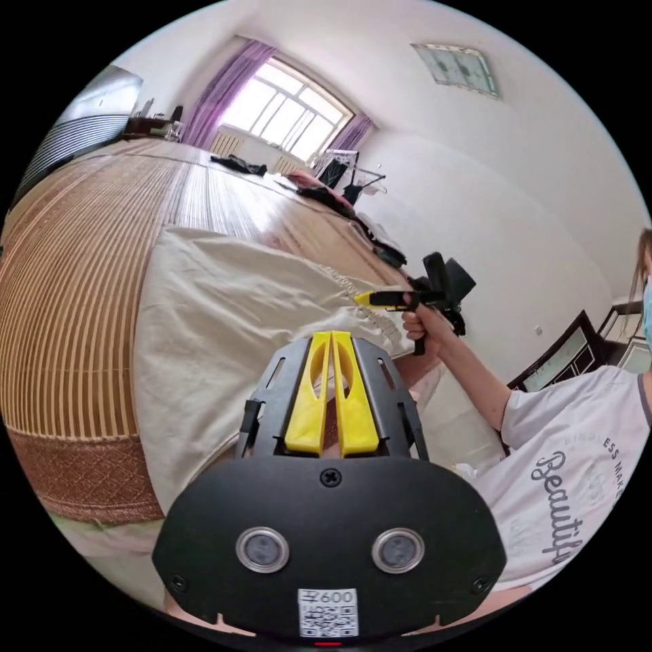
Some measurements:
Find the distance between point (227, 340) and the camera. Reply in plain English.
I'd estimate 27.5 cm.
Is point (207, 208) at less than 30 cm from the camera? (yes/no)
no
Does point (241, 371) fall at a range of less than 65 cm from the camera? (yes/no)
yes
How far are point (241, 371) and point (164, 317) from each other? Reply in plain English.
15.3 cm or so.
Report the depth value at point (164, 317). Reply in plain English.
It's 22.8 cm away.
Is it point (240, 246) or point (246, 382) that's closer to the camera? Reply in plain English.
Point (246, 382) is closer.
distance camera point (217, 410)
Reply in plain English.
I'd estimate 21.0 cm.
